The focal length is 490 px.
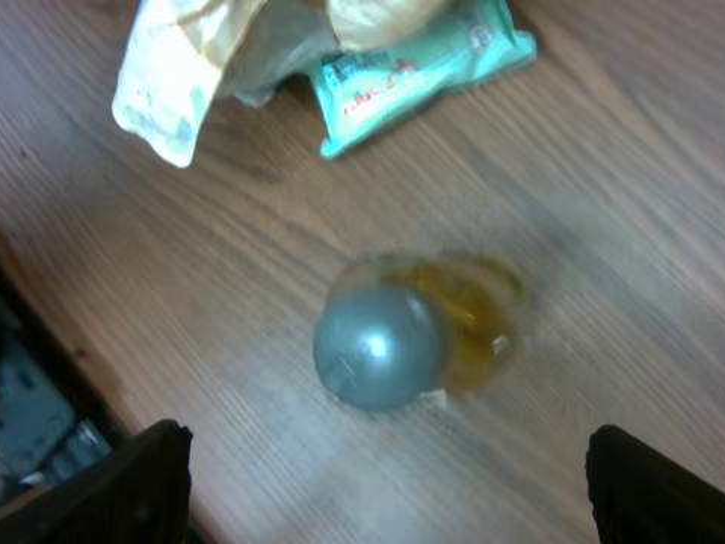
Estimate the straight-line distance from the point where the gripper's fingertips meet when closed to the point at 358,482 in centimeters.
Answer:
21.7

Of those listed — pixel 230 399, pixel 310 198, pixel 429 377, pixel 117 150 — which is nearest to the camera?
pixel 429 377

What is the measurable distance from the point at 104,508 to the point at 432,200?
22.7cm

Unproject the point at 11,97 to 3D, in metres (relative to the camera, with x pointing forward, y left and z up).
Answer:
(0.383, 0.260, 0.130)

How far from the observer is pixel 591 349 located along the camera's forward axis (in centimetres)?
24.3

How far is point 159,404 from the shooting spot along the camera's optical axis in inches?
13.46

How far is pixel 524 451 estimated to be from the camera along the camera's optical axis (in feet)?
0.842

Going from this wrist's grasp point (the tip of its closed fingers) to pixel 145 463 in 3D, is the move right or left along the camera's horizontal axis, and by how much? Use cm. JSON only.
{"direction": "left", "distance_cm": 4.1}

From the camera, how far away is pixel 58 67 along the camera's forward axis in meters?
0.365

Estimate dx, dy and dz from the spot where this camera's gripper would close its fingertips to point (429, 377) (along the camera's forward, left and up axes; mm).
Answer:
(12, -8, 11)

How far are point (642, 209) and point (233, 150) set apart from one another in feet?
0.787

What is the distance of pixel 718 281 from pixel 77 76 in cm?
42.1

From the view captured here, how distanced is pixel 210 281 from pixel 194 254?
0.071 ft

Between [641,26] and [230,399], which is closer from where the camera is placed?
[641,26]

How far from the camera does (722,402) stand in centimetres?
22.3

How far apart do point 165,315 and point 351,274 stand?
0.137 meters

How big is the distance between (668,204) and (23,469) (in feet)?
1.422

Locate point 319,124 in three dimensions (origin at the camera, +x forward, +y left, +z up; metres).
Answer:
(0.294, 0.025, 0.088)

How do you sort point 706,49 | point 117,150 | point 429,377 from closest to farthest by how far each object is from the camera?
1. point 429,377
2. point 706,49
3. point 117,150

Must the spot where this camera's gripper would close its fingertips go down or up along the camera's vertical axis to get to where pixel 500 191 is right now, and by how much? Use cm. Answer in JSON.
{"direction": "up", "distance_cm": 7.8}

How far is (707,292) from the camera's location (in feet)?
0.734

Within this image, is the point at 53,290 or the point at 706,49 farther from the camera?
the point at 53,290

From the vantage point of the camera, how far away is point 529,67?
250 millimetres

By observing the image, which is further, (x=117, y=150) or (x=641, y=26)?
(x=117, y=150)

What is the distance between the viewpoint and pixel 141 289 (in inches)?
13.56

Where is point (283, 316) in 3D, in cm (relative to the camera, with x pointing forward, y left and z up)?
(30.6, 4.8, -2.7)

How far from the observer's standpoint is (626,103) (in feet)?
0.769
